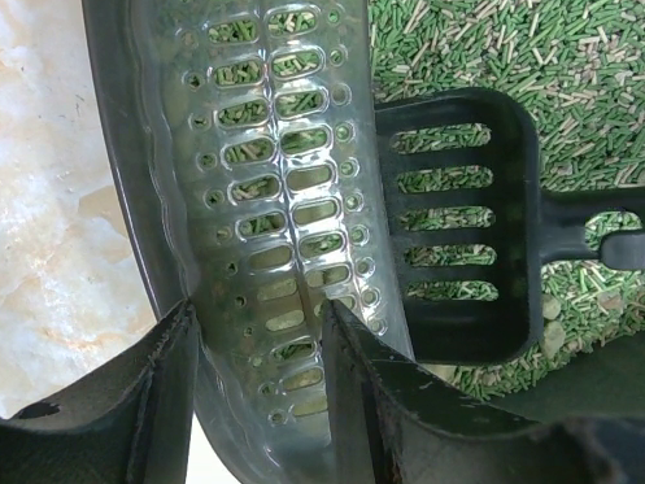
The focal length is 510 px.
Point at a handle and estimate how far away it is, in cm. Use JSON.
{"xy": [566, 209], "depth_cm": 16.7}
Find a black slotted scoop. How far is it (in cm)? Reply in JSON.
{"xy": [526, 227], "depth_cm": 16.8}
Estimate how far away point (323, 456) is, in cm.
15.7
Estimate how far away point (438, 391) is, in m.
0.084
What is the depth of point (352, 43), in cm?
13.2
